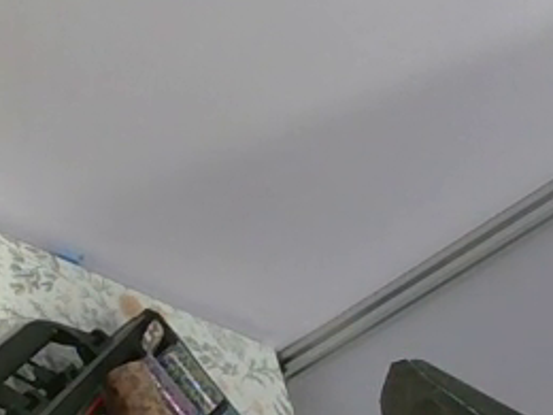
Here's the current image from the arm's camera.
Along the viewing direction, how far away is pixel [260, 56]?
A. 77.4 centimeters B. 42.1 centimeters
A

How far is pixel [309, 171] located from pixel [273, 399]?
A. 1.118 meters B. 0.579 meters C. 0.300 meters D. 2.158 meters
C

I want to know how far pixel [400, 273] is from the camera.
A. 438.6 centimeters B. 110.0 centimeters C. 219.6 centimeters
B

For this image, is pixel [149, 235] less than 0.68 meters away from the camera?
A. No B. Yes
A

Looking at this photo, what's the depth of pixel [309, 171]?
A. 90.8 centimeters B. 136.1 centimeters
A

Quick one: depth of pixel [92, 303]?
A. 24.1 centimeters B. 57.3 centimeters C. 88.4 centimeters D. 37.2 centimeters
C

